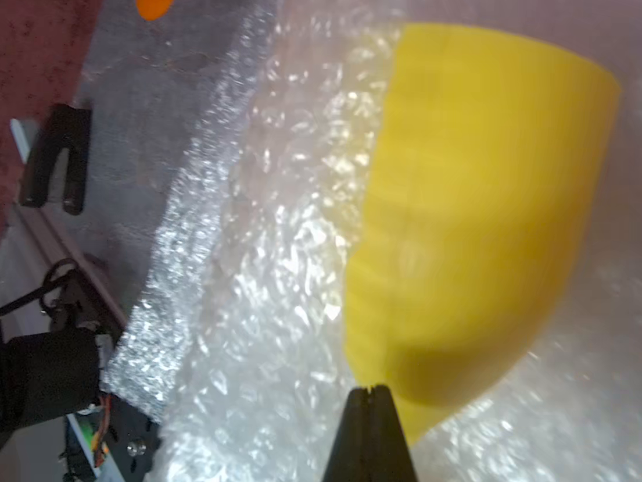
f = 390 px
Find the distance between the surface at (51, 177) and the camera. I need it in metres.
I'd say 0.425 m.
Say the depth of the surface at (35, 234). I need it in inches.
Close to 20.2 in.
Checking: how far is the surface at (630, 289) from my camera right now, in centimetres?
12.6 cm or so.
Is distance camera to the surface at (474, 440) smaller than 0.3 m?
Yes.
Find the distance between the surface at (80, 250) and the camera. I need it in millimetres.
Depth: 438 mm.
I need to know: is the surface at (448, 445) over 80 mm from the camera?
Yes.
